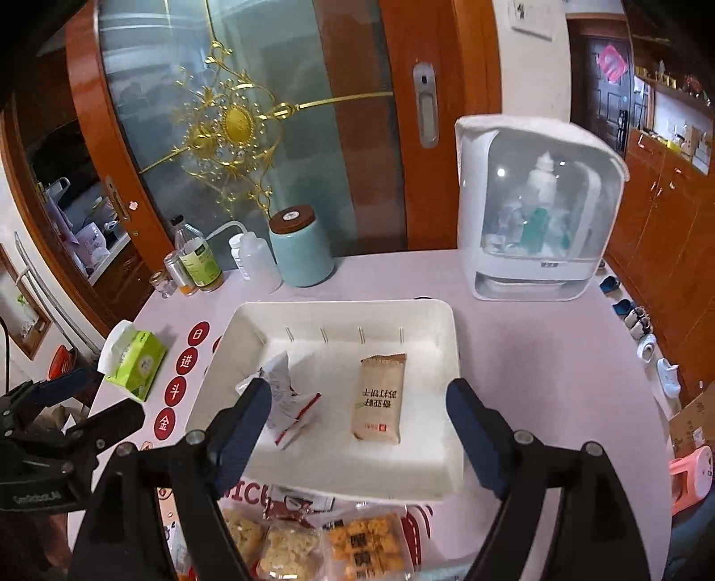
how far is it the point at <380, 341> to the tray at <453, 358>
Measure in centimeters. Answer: 13.7 centimeters.
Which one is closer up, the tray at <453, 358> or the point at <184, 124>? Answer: The tray at <453, 358>.
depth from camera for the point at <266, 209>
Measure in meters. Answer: 0.541 meters.
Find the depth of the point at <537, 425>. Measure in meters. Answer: 0.282 meters.
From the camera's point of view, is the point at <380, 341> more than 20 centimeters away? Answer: Yes.
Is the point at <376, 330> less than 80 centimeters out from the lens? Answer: Yes.
